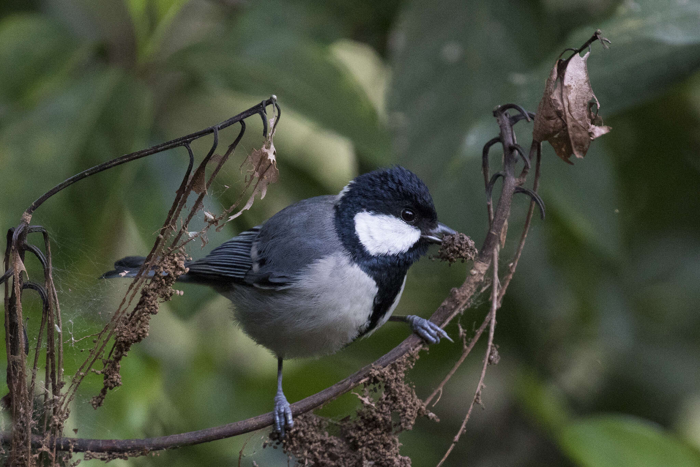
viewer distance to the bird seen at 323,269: 322 mm.
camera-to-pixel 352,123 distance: 378 mm.
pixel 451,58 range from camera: 397 mm.
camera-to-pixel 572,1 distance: 430 mm.
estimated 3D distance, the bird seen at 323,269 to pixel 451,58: 128 mm.
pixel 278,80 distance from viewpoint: 385 mm.
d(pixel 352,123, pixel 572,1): 132 mm.
